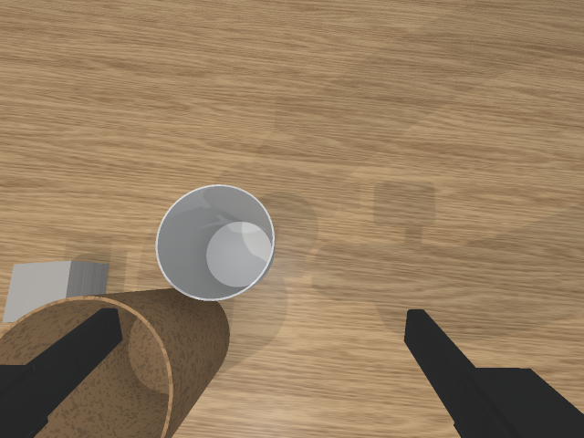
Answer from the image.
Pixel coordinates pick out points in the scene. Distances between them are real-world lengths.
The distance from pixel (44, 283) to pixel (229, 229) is 5.7in.
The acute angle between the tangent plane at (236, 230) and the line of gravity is 90°.
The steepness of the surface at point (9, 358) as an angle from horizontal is 90°.
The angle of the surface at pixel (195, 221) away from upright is 2°.
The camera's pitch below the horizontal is 76°.
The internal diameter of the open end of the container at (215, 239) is 2.8in.
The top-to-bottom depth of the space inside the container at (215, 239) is 3.4in.
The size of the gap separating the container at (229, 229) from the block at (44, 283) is 3.5in.
